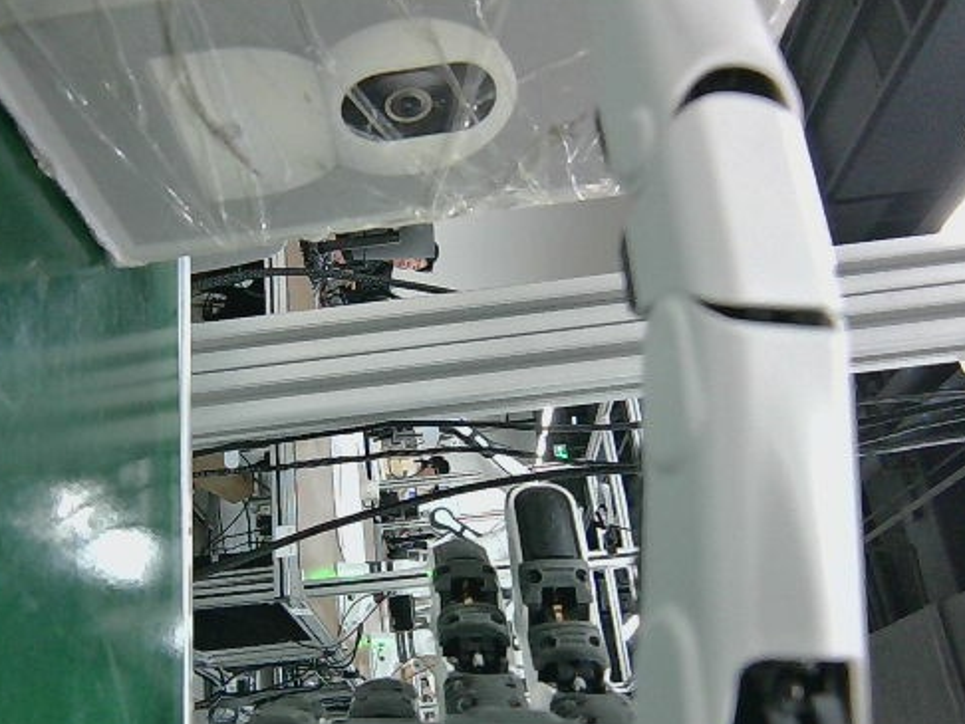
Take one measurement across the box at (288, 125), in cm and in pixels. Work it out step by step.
Real size: about 12.8 cm
Edge pixels: (18, 125), (580, 125)
Apparent size = 580 - 18 = 562 px
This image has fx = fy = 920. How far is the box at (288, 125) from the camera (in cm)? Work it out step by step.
Depth = focal length * real size / apparent size = 920 * 12.8 / 562 = 21.0 cm
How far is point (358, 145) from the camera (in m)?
0.220
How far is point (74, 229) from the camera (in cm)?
23.9
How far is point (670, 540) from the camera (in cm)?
7.4
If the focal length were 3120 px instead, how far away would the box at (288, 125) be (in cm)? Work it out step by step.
Depth = focal length * real size / apparent size = 3120 * 12.8 / 562 = 71.1 cm
